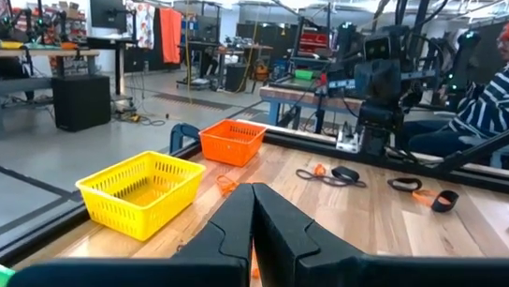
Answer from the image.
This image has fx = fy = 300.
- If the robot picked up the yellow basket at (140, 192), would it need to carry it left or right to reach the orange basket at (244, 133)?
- Right.
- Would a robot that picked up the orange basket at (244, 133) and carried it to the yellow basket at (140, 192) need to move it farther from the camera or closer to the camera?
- Closer.
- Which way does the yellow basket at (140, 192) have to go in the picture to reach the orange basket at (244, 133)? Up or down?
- Up.
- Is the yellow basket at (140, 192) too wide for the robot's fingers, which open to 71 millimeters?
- Yes.
